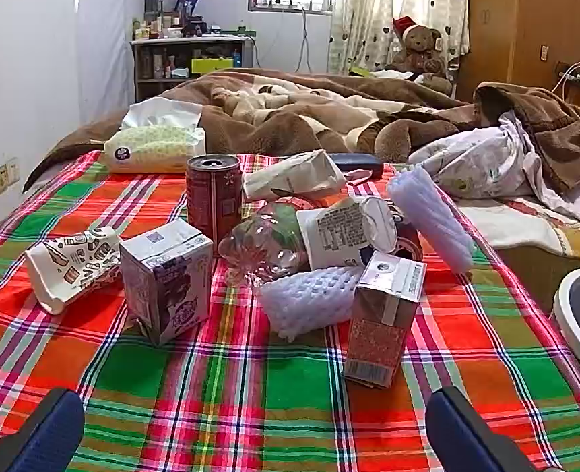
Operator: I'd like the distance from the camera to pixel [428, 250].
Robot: About 412 millimeters.
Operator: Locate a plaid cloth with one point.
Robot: [234, 417]
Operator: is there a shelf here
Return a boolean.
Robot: True
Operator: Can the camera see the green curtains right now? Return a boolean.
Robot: False
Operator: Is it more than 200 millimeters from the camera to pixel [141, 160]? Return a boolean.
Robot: True
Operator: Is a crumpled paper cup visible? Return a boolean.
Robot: True
